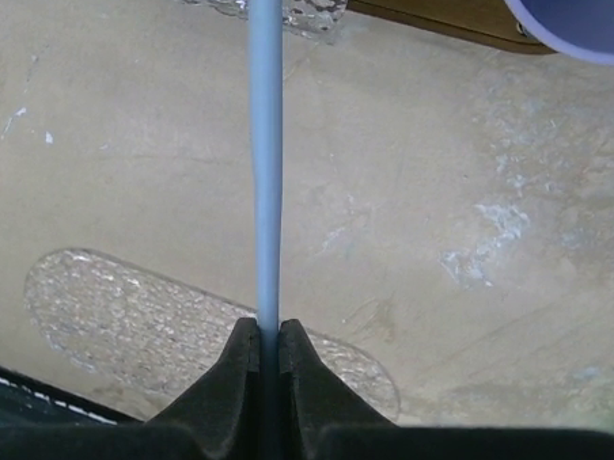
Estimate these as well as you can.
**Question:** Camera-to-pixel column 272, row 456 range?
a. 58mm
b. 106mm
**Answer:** b

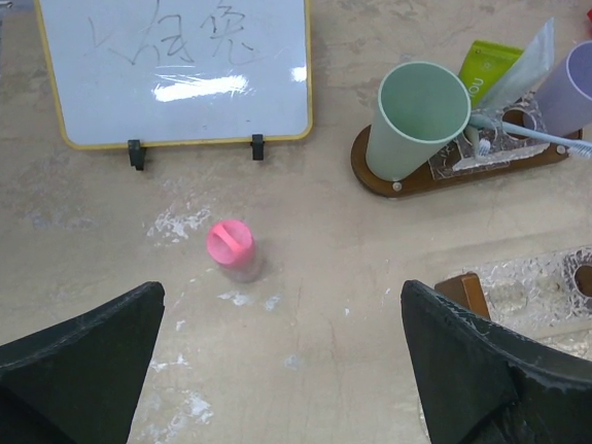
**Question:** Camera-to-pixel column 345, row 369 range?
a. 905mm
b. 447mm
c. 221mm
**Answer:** b

